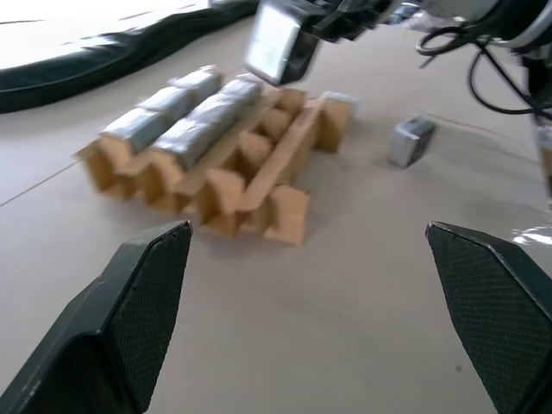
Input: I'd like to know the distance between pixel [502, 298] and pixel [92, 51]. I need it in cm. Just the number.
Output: 47.7
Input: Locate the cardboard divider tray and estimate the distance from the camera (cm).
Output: [249, 164], 26.9 cm
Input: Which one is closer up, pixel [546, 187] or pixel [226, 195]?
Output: pixel [226, 195]
